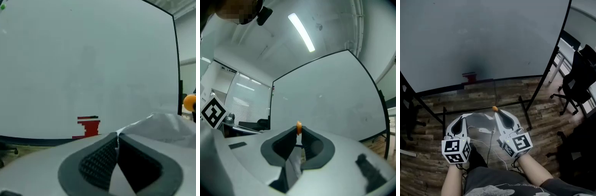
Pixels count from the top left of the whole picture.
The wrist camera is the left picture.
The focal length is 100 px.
Looking at the spot at [147, 45] and the magnet at [190, 102], the camera sits closer to the magnet at [190, 102].
Looking at the spot at [182, 45] and the spot at [86, 29], the camera sits closer to the spot at [86, 29].
Looking at the spot at [58, 144] and the spot at [173, 2], the camera sits closer to the spot at [58, 144].
Looking at the spot at [165, 1] and the spot at [50, 96], the camera sits closer to the spot at [50, 96].
The real-world distance between the spot at [147, 45] and the magnet at [190, 102] is approximately 52.4cm.
